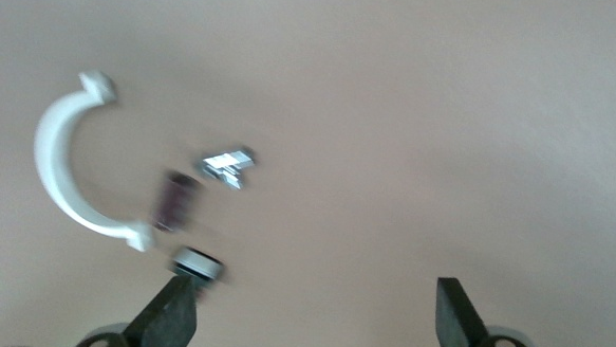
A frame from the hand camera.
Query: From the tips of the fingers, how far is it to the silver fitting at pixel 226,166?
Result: The straight-line distance between the gripper tips and the silver fitting at pixel 226,166 is 29.5 centimeters.
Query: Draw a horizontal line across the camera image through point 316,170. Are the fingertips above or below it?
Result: The fingertips appear below point 316,170 in the camera image.
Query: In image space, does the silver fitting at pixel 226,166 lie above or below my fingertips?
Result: The silver fitting at pixel 226,166 appears above the fingertips in the camera image.
